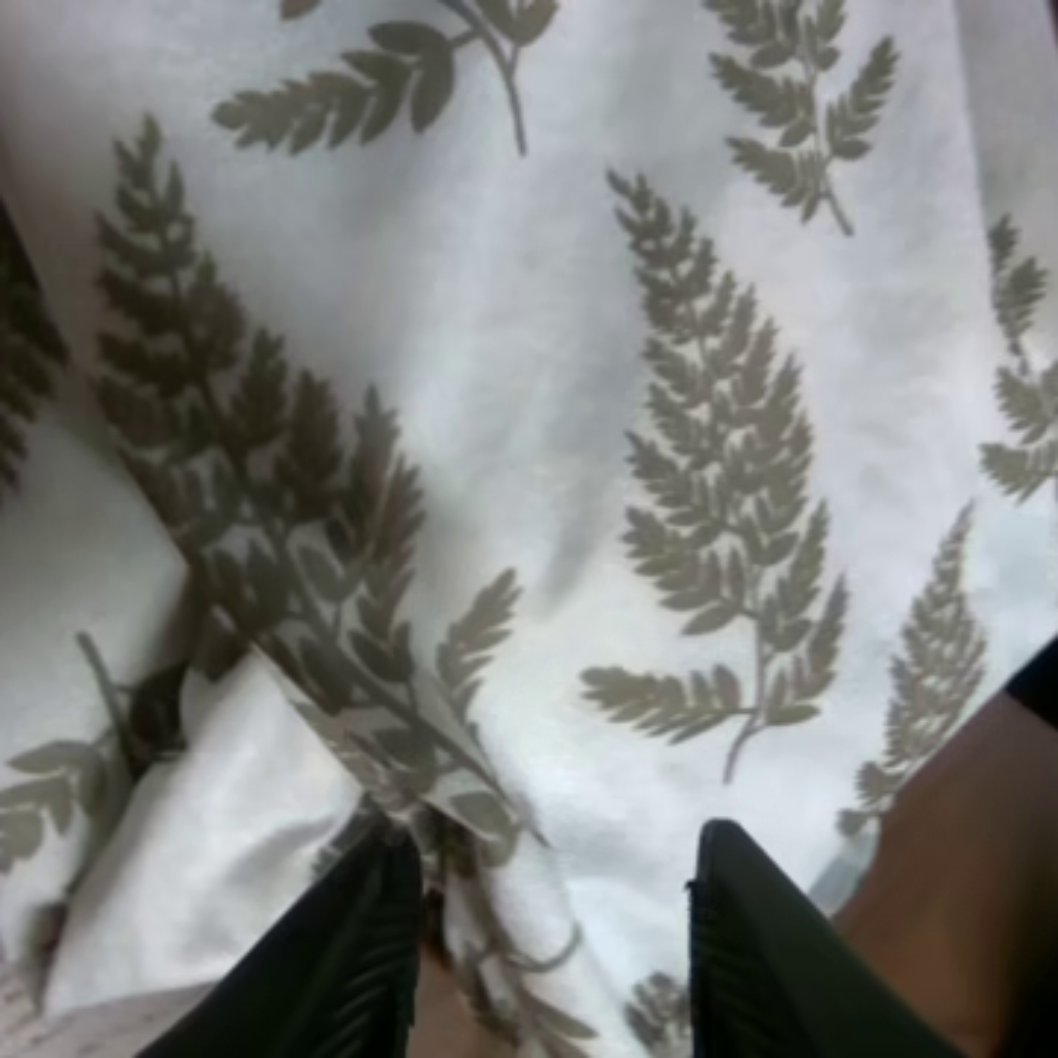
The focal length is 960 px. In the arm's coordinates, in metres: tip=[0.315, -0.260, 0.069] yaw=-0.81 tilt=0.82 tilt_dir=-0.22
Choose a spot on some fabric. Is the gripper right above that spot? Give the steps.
Fabric: at (598, 339)
Going straight down, the gripper lands at: (250, 744)
Gap right in the picture ≈ 0.035 m
Gap up in the picture ≈ 0.060 m
Picture right, in the arm's axes = (cos(yaw), sin(yaw)) = (cos(-0.81), sin(-0.81)) = (0.689, -0.724)
Picture up, in the arm's axes = (-sin(yaw), cos(yaw)) = (0.724, 0.689)
Move = gap right × picture right + gap up × picture up = 0.035 × (0.689, -0.724) + 0.060 × (0.724, 0.689) = (0.068, 0.016) m
New position = tip + move = (0.315, -0.260) + (0.068, 0.016) = (0.383, -0.244) m
Distance to move = √(0.068² + 0.016²) = 0.070 m
Lined up (within 0.02 m)? 0.070 ≥ 0.02, so no
